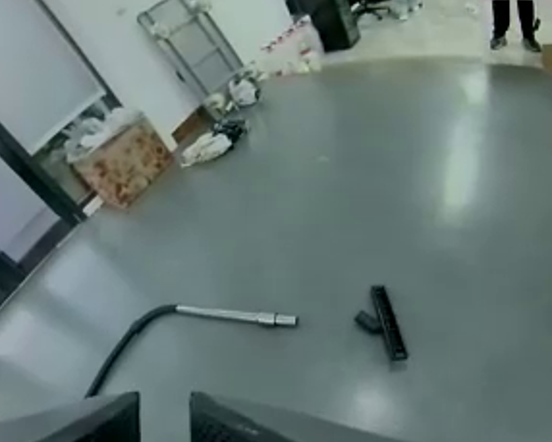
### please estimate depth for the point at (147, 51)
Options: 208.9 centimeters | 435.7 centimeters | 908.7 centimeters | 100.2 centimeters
208.9 centimeters

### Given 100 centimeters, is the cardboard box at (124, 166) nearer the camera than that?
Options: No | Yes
No

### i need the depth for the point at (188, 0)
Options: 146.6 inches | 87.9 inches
87.9 inches

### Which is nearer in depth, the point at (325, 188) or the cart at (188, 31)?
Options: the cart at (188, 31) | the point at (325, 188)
the point at (325, 188)

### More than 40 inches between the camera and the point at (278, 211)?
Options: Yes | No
Yes

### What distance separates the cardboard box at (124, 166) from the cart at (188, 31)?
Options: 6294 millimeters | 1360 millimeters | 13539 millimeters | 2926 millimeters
1360 millimeters

